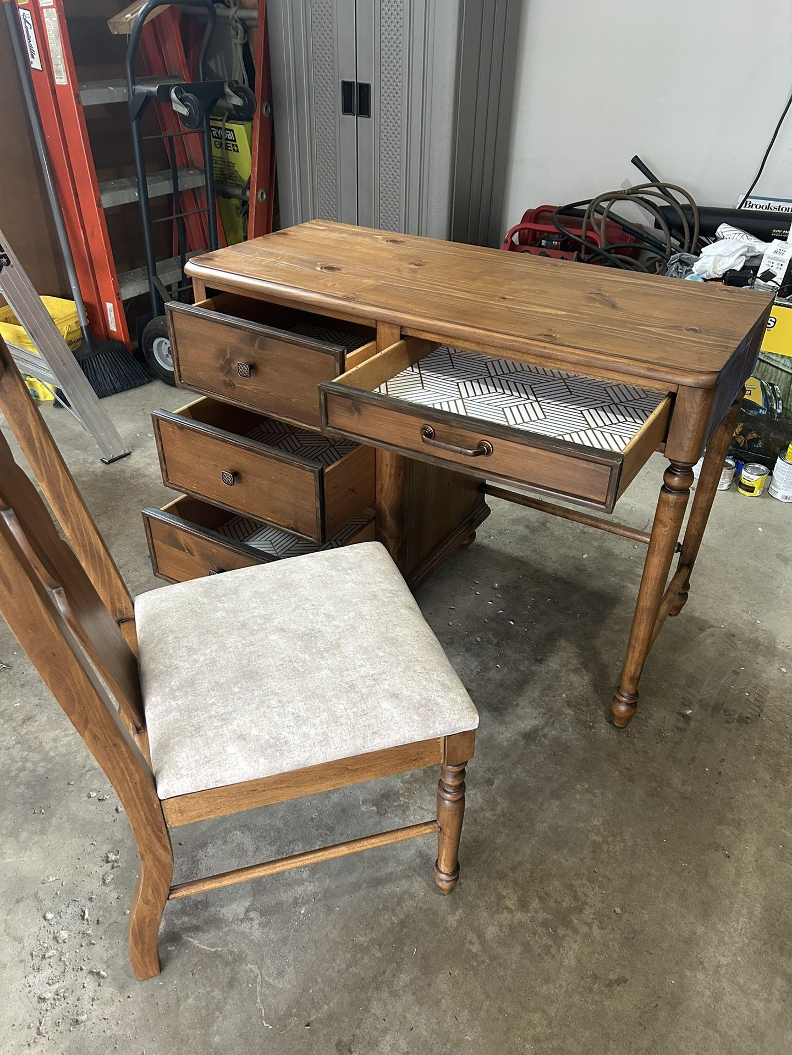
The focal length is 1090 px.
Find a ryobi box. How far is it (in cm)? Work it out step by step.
Pixel: (231, 173)
Endpoints: (230, 121), (234, 244)
Size in the image = sqrt((234 - 230)^2 + (244 - 121)^2) = 123 px
Real size ≈ 42.3 cm
Distance from the camera = focal length * real size / size in the image = 1090 * 42.3 / 123 = 374.9 cm
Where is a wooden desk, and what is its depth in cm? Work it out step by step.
Pixel: (505, 326)
Endpoints: (175, 305), (725, 453)
Size in the image = sqrt((725 - 175)^2 + (453 - 305)^2) = 570 px
Real size ≈ 115.2 cm
Distance from the camera = focal length * real size / size in the image = 1090 * 115.2 / 570 = 220.3 cm
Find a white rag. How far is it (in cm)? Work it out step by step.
Pixel: (725, 257)
Endpoints: (693, 269), (762, 243)
Size in the image = sqrt((762 - 693)^2 + (269 - 243)^2) = 74 px
Real size ≈ 20.8 cm
Distance from the camera = focal length * real size / size in the image = 1090 * 20.8 / 74 = 306.4 cm
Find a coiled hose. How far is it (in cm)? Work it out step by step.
Pixel: (645, 237)
Endpoints: (557, 229), (698, 225)
Size in the image = sqrt((698 - 557)^2 + (229 - 225)^2) = 141 px
Real size ≈ 43.2 cm
Distance from the camera = focal length * real size / size in the image = 1090 * 43.2 / 141 = 334.0 cm
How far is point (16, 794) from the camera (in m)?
2.251
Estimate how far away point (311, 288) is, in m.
2.241
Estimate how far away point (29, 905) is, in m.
2.082
